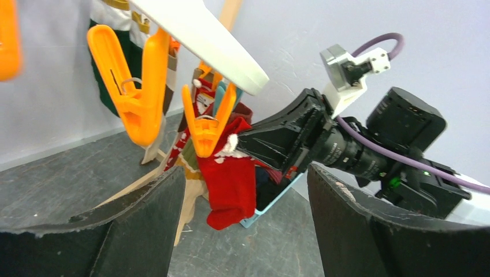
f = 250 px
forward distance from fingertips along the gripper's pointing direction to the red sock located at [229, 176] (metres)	0.10
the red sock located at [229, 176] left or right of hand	left
